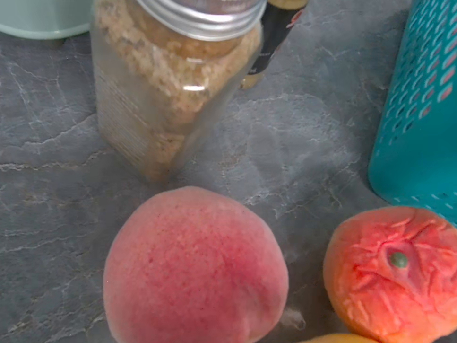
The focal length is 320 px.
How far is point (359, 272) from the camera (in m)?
0.146
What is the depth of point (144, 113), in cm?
11.8
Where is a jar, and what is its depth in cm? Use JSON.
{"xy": [178, 14], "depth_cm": 8.1}
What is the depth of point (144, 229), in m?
0.111
